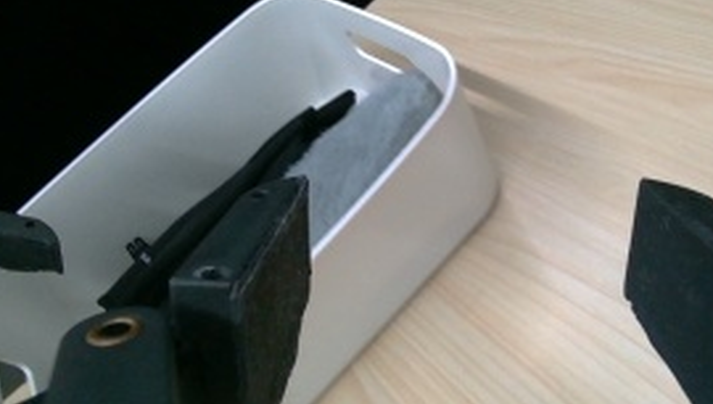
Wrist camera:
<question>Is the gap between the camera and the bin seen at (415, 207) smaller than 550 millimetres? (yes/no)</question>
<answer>Yes.</answer>
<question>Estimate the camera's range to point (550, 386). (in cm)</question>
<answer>25.5 centimetres.</answer>
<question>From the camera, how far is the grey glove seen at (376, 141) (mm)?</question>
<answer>289 millimetres.</answer>
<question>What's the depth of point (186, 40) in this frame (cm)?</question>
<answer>93.5 centimetres.</answer>
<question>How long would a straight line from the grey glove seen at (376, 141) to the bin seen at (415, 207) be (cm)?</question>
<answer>4.3 centimetres.</answer>
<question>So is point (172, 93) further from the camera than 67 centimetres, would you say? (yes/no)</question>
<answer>No.</answer>
